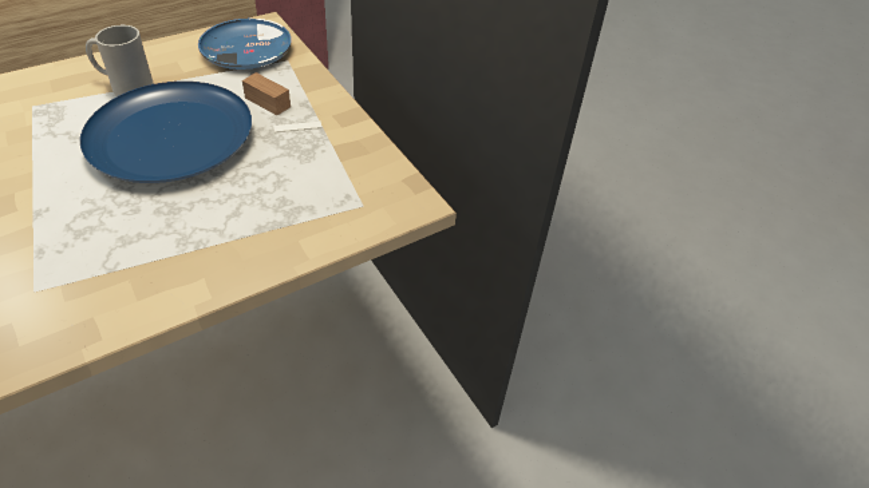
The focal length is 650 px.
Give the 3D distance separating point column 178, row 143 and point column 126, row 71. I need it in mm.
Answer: 179 millimetres
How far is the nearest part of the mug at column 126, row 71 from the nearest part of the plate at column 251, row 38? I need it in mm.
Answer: 103 millimetres
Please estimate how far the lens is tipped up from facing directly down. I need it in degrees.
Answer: 43 degrees
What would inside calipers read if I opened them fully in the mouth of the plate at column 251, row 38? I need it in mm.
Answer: 173 millimetres
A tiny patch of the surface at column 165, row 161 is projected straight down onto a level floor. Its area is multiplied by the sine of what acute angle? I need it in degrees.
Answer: 90 degrees
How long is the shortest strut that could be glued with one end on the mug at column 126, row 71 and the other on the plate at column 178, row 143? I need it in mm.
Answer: 10 millimetres
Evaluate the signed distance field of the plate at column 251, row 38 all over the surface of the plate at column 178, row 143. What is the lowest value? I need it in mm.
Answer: 71 millimetres
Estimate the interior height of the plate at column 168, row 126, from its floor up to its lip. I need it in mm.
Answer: 21 millimetres
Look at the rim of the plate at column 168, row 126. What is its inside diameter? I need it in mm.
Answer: 266 millimetres
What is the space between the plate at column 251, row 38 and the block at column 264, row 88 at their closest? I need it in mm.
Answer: 53 millimetres
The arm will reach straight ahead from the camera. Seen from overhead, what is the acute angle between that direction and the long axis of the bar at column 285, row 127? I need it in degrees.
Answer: 73 degrees
